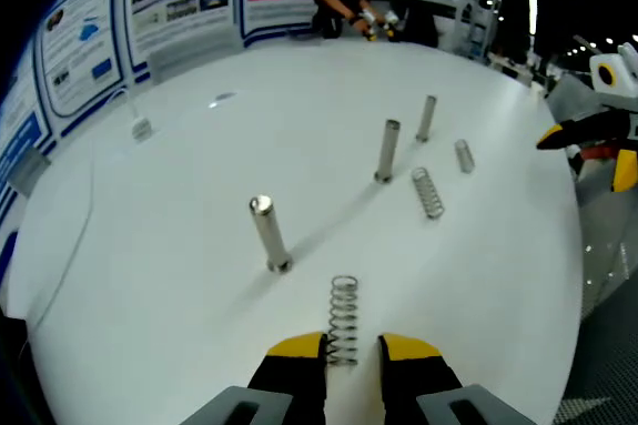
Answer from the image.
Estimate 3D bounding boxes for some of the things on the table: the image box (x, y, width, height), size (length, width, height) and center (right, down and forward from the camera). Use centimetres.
- silver metal pin: [249, 195, 44, 78], [1.4, 0.9, 5.9], [-2.7, 1.6, 13.0] cm

